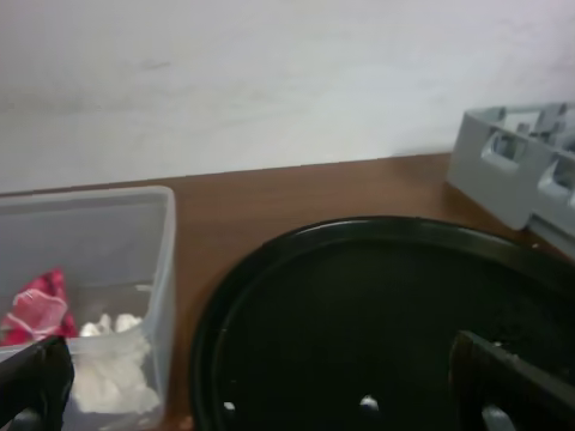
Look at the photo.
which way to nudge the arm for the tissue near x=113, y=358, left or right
left
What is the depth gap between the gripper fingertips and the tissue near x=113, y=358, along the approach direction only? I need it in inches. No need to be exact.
3 in
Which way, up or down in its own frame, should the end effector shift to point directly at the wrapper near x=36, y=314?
down
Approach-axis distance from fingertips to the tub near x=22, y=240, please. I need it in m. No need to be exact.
0.24 m
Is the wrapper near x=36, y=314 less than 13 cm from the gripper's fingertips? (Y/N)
N
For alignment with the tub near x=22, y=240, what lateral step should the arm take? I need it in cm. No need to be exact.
22 cm left
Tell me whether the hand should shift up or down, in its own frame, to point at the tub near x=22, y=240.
down
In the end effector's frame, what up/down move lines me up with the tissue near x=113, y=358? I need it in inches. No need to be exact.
4 in down
